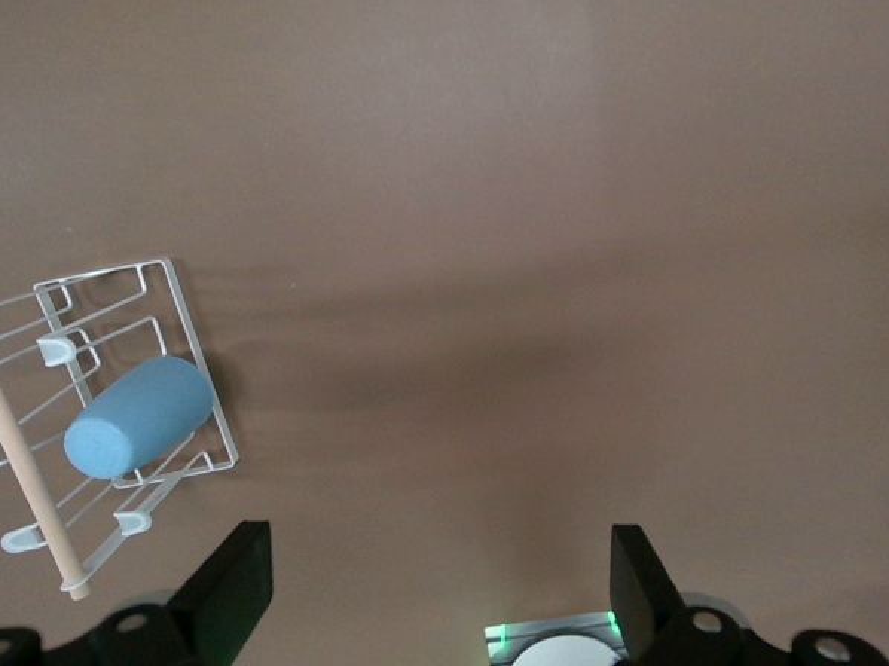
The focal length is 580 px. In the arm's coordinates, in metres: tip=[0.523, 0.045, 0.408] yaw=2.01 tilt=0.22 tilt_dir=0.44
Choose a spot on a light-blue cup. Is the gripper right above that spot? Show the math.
Light-blue cup: at (159, 402)
Spot straight below the gripper: (469, 249)
Gap right in the image ≈ -0.270 m
Gap up in the image ≈ -0.109 m
Image right, in the arm's axes = (cos(yaw), sin(yaw)) = (cos(2.01), sin(2.01)) = (-0.425, 0.905)
Image up, in the arm's axes = (-sin(yaw), cos(yaw)) = (-0.905, -0.425)
Move = gap right × image right + gap up × image up = -0.270 × (-0.425, 0.905) + (-0.109) × (-0.905, -0.425) = (0.213, -0.198) m
Target = tip + move = (0.523, 0.045) + (0.213, -0.198) = (0.736, -0.153) m
Length of the move = √(0.213² + (-0.198)²) = 0.291 m
Lined up (within 0.02 m)? 0.291 ≥ 0.02, so no
